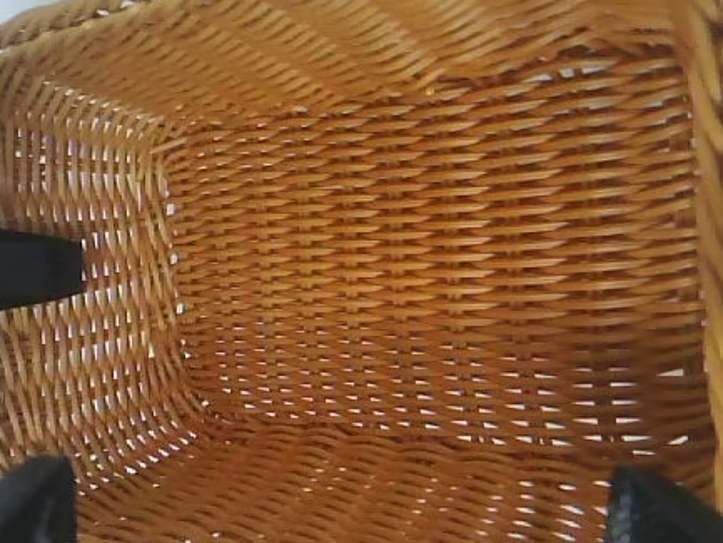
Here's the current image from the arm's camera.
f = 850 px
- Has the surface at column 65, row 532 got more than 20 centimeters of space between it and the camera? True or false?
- false
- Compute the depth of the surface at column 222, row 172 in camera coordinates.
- I'd estimate 36.5 centimeters.
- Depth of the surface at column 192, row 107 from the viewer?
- Close to 34.5 centimeters.
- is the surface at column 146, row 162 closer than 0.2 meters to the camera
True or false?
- false
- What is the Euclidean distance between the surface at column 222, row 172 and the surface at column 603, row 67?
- 16.9 centimeters
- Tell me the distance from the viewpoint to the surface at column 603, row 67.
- About 26.0 centimeters.
